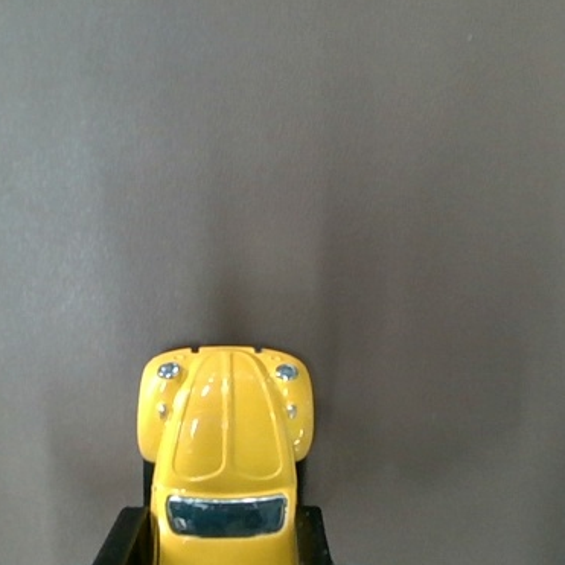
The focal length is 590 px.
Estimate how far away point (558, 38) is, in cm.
17.1
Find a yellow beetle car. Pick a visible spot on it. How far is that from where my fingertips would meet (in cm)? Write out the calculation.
Where the fingertips would meet: pixel (218, 539), depth: about 16.4 cm
Yellow beetle car: pixel (226, 411), depth: about 14.8 cm
Ahead = object depth - fingertip depth = 14.8 - 16.4 = -1.6 cm
Right of the fingertips: about 0.3 cm
Down from the fingertips: about -3.8 cm
Distance = sqrt(ahead^2 + right^2 + down^2) = sqrt((-1.6)^2 + 0.3^2 + (-3.8)^2) = 4.1 cm
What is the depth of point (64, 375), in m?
0.173
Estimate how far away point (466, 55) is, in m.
0.170
